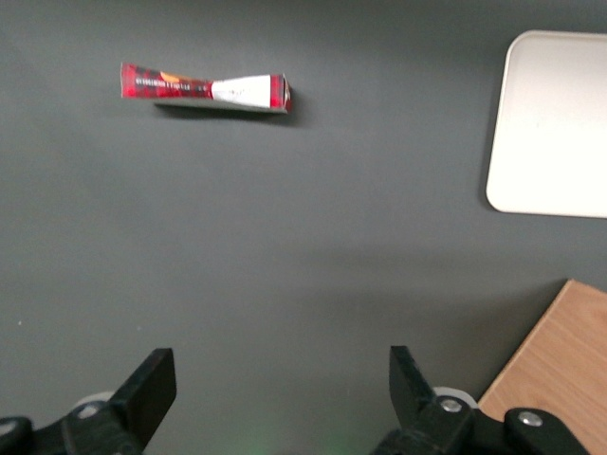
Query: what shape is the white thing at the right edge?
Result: It looks like a flat rectangle with rounded corners, though part of it is out of frame.
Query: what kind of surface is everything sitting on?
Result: It's a plain, smooth dark grey surface.
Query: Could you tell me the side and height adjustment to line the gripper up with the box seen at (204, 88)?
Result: Correction is 11.4 centimeters left and 18.1 centimeters up.
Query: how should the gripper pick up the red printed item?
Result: Close the fingers gently across its narrow sides near the middle so it doesn't get crushed.
